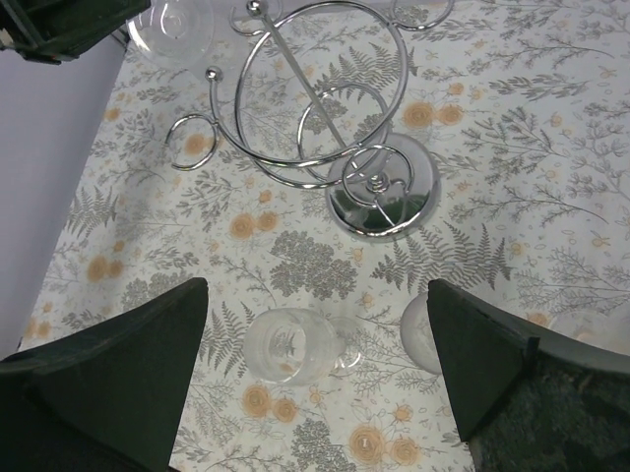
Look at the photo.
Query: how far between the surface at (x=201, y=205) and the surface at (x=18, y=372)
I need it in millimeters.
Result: 556 millimeters
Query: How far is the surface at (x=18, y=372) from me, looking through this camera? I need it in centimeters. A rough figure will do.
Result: 6 centimeters
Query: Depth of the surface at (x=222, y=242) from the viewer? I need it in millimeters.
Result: 566 millimeters
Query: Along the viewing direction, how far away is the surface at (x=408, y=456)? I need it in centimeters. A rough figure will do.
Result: 41 centimeters
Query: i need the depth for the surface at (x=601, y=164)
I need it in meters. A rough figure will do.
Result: 0.42 meters
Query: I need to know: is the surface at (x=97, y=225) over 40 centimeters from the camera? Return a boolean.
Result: True
